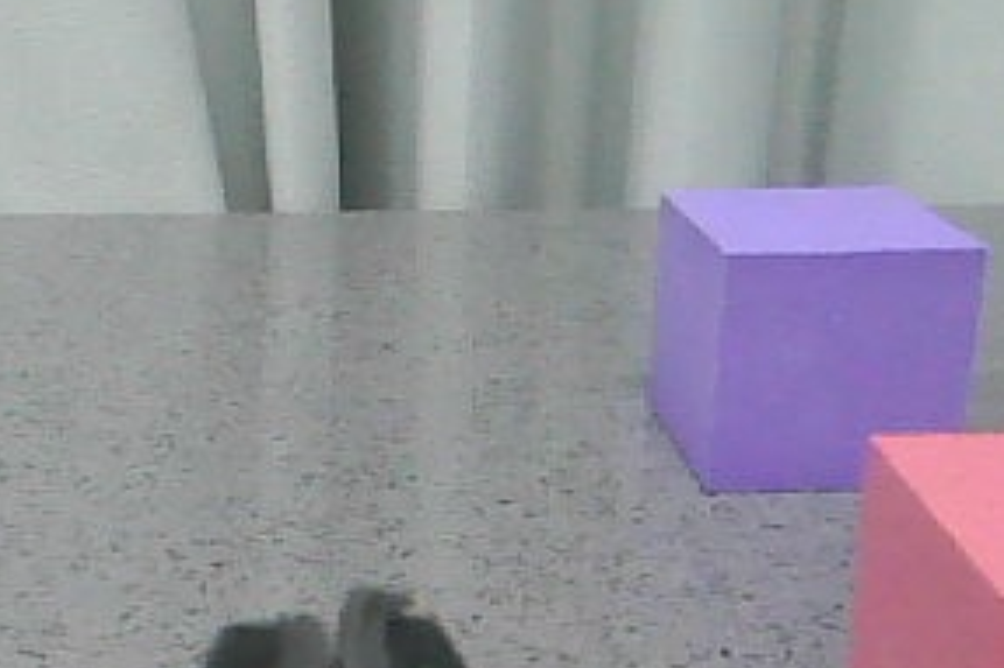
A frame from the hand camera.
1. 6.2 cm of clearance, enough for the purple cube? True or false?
false
